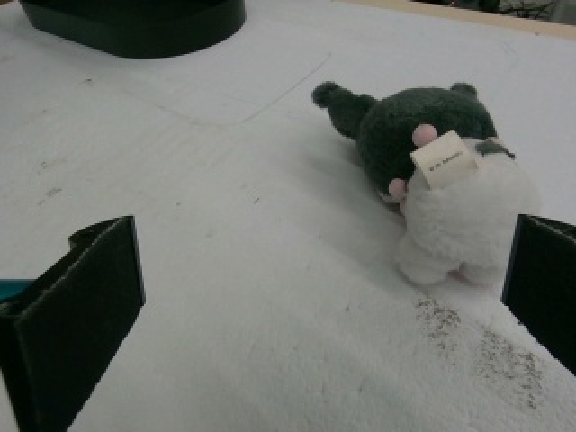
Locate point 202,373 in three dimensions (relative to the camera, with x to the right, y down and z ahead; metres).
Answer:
(-0.033, 0.061, 0.151)

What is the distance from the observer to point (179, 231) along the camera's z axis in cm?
20.3

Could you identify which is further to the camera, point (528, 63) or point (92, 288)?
point (528, 63)

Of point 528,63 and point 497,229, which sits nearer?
point 497,229

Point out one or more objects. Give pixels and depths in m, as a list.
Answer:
- white mat [197, 224]: 0.205 m
- small plush toy [440, 180]: 0.142 m

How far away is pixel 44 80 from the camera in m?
0.34

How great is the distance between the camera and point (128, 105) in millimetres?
297

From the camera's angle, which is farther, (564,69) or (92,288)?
(564,69)

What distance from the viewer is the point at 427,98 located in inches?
6.95

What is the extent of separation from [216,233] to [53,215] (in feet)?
0.33

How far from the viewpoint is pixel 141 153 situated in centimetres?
25.3

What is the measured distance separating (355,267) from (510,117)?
6.14 inches

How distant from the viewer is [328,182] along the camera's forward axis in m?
0.22

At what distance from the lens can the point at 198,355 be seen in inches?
6.14

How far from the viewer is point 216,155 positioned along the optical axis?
0.24 m

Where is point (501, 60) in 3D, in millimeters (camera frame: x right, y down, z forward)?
(163, -119, 301)

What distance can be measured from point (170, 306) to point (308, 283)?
0.206ft

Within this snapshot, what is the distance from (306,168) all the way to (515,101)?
151 millimetres
